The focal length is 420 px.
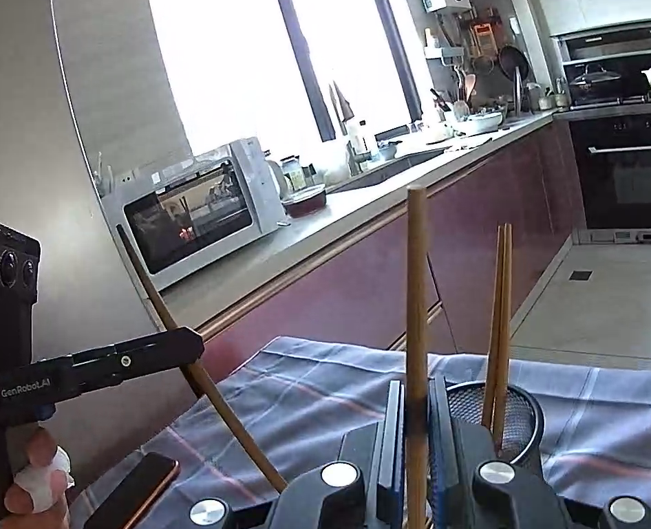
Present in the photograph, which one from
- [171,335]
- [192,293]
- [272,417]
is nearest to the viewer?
[171,335]

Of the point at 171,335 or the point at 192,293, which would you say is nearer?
the point at 171,335

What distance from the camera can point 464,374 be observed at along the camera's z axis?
0.403 metres

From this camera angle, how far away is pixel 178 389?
2.096 ft

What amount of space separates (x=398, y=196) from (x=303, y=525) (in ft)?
3.545

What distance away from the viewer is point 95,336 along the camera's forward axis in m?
0.549

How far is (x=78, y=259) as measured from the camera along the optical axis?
1.752ft

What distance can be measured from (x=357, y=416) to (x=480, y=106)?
232.1cm

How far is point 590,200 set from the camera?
1.969 metres

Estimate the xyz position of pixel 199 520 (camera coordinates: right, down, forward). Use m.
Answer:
(-0.026, 0.046, 0.066)

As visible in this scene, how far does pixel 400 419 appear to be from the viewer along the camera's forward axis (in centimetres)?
9.8

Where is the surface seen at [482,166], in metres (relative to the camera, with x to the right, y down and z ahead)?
(0.558, -0.363, 1.431)

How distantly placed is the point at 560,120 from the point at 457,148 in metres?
0.906

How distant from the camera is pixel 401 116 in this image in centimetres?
226.1

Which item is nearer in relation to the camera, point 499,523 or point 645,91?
point 499,523

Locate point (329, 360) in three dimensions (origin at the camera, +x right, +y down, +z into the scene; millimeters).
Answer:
(3, 123, 535)

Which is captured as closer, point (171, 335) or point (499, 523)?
point (499, 523)

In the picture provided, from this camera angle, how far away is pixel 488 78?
2.307 metres

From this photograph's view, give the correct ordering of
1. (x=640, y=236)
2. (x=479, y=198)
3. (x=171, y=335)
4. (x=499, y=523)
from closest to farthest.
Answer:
(x=499, y=523), (x=171, y=335), (x=479, y=198), (x=640, y=236)

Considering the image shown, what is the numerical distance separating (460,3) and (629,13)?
3.419ft

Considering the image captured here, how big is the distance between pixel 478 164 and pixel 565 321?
765 mm

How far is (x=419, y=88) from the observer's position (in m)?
2.224

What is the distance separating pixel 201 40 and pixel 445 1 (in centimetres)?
144.3
